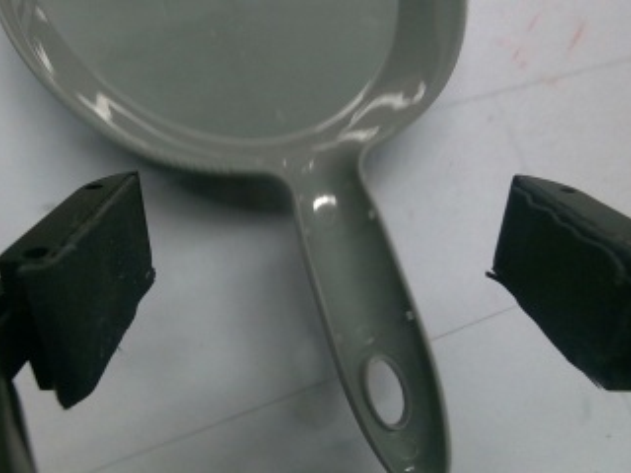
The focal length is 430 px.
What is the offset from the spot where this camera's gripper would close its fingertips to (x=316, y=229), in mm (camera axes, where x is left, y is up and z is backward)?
(0, -2, -62)

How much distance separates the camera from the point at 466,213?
187 mm

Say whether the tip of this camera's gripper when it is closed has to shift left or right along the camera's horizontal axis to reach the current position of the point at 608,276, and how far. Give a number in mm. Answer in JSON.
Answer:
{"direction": "right", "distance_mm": 48}

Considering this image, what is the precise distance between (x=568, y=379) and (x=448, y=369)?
5.3 centimetres

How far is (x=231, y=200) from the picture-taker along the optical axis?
167 mm

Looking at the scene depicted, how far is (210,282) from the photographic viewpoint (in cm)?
15.9

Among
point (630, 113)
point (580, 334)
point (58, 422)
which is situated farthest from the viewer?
point (630, 113)

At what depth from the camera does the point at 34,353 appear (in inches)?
2.63

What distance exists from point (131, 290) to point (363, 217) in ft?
0.347

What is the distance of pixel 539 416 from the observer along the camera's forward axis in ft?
0.568

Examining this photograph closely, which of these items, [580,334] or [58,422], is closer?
[580,334]

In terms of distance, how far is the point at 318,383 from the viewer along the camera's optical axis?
0.522 ft

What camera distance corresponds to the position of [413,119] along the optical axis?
191mm

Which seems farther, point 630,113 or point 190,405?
point 630,113

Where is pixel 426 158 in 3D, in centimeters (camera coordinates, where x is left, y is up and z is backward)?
(-4.8, 3.4, -18.9)

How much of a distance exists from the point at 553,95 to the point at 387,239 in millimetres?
114

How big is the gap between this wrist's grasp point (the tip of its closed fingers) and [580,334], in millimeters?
60

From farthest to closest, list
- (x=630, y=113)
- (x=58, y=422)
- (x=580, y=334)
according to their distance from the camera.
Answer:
(x=630, y=113)
(x=58, y=422)
(x=580, y=334)

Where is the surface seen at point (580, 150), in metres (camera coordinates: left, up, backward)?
(-0.124, 0.040, -0.204)

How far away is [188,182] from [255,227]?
3.2cm

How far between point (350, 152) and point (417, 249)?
4.9 cm

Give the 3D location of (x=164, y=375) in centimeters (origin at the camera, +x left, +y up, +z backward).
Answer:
(5.3, -4.9, -14.9)

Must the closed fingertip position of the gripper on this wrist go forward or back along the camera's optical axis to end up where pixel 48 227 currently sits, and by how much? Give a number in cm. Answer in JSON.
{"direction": "back", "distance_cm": 3.6}

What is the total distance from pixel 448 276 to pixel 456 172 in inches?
1.84

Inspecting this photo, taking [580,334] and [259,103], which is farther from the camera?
[259,103]

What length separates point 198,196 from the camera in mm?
165

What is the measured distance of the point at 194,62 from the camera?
0.177m
